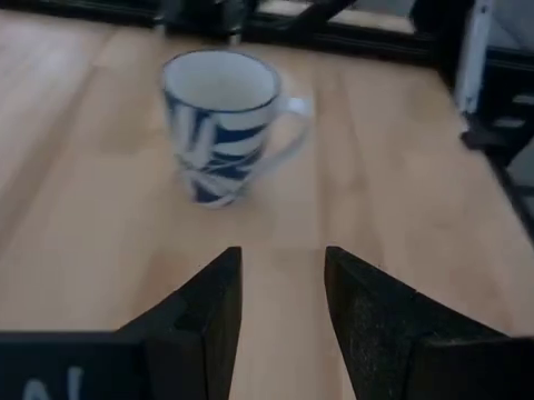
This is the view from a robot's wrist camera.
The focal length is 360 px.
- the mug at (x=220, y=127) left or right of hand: left
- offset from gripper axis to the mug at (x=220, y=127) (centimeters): left 3 / up 2
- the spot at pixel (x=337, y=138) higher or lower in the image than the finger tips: higher
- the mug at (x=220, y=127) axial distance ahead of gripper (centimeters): 15
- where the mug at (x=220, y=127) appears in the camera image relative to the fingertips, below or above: above
